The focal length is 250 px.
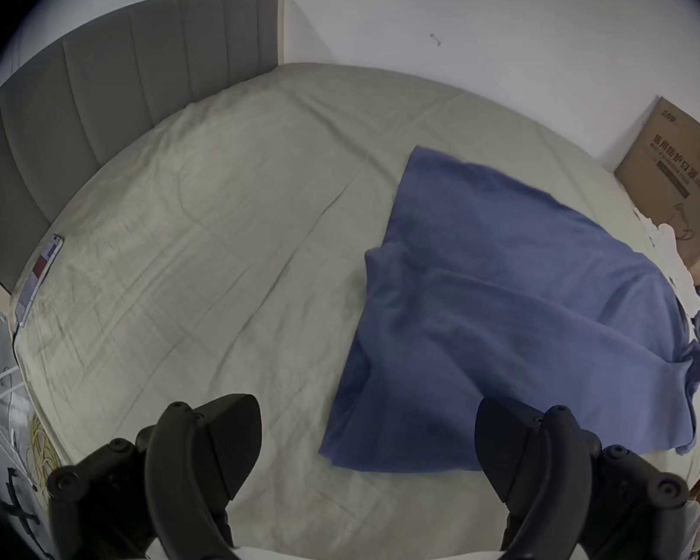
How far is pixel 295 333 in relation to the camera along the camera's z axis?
6.20 inches

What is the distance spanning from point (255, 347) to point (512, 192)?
0.339 m

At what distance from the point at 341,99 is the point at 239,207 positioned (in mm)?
357

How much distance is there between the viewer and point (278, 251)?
0.194 meters

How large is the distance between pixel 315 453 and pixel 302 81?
745 mm

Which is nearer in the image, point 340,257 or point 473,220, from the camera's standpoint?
point 340,257

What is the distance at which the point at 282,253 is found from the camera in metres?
0.193

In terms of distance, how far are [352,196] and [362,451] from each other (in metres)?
0.215

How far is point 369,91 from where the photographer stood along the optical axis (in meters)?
0.459

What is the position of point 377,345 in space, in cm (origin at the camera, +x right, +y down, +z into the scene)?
(1.7, 4.2, 15.4)

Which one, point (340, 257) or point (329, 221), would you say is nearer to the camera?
point (340, 257)

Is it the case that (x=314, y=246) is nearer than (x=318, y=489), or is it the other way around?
(x=318, y=489)

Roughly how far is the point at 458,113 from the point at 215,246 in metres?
0.559

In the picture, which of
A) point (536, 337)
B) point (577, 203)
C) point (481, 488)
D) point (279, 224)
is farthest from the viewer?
point (577, 203)

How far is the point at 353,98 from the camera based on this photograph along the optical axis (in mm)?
417

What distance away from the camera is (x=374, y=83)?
519 millimetres

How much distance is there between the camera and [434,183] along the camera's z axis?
25.6 cm

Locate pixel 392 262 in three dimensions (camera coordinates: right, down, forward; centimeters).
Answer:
(3.3, -1.4, 19.2)

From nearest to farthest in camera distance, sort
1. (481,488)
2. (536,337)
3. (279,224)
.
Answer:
(481,488)
(536,337)
(279,224)

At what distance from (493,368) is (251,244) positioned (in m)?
0.210

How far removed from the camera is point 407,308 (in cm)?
17.0

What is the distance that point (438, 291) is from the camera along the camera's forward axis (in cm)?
18.0

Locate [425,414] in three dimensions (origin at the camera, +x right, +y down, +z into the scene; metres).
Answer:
(0.044, 0.080, 0.127)
